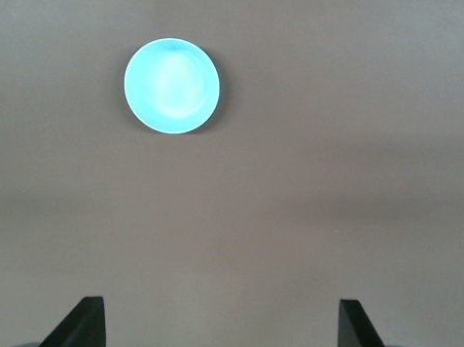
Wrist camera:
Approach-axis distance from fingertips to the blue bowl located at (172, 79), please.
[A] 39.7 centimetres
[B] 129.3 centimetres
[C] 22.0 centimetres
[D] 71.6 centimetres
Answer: [A]
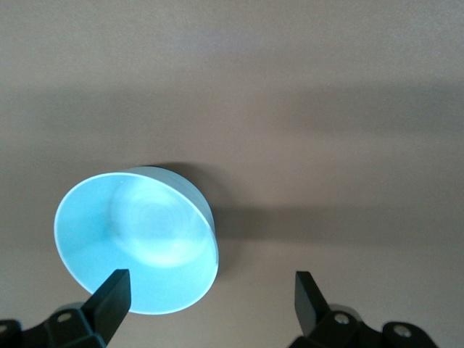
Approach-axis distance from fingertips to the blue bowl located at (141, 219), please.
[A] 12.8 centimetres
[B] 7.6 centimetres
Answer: [B]
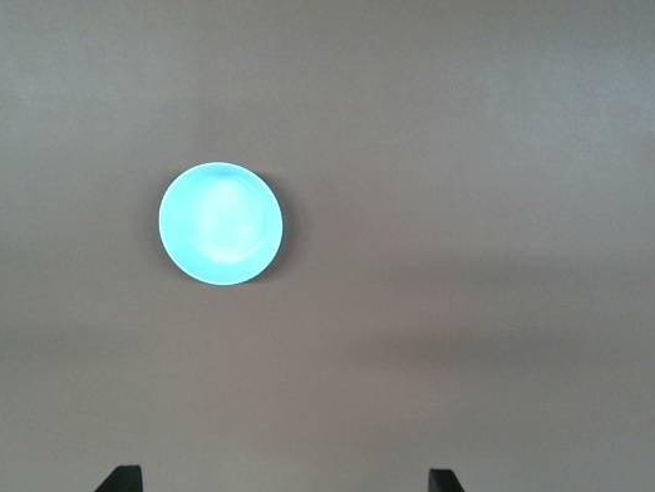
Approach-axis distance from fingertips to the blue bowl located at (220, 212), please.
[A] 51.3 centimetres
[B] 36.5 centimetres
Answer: [B]
